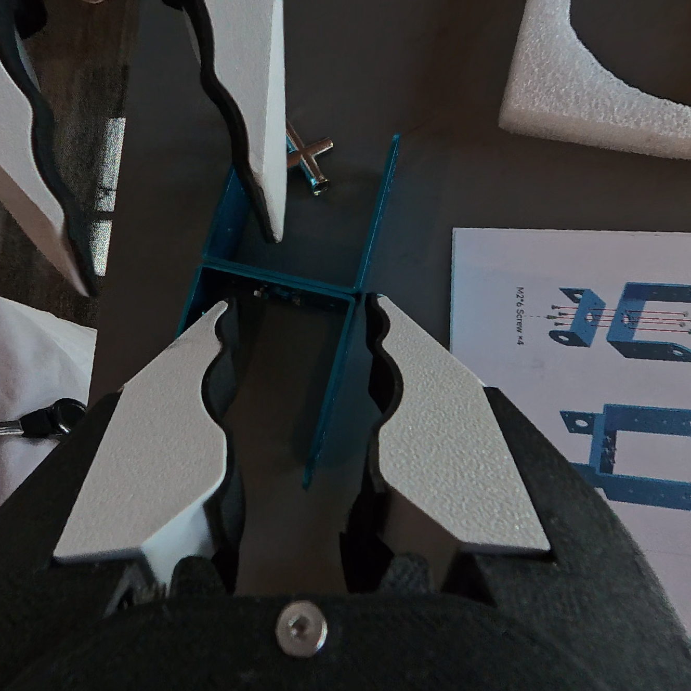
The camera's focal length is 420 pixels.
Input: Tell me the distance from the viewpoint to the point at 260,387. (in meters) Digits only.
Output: 0.16
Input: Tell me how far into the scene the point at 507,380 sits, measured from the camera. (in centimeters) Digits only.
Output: 15
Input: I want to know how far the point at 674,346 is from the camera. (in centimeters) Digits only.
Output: 15
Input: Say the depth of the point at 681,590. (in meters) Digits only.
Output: 0.14
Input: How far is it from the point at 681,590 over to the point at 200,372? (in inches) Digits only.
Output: 6
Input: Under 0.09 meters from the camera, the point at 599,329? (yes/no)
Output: no
